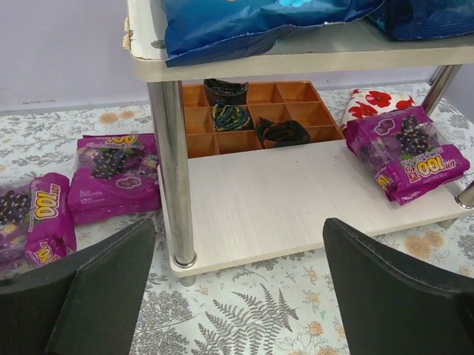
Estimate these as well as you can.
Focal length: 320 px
- Figure out the distance from the fingertips to the silver post seen at (171, 170).
Options: 14.7 cm | 8.3 cm | 4.6 cm
- 14.7 cm
